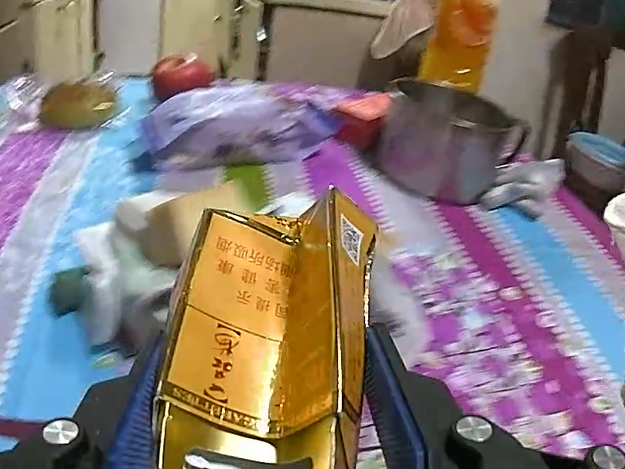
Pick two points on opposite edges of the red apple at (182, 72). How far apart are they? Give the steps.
Real span ≈ 6.9 cm
Endpoints: (151, 83), (206, 64)
Span in the image = √((206 − 151)² + (83 − 64)²) = 58 px
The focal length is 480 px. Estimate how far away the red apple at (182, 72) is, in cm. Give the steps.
Distance from the camera = focal length × real span / span in the image = 480 × 6.9 / 58 = 57.1 cm
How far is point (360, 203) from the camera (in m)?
0.430
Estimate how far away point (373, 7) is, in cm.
151.0
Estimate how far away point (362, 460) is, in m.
0.216
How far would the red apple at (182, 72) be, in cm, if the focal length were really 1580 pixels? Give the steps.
Distance from the camera = focal length × real span / span in the image = 1580 × 6.9 / 58 = 188.0 cm
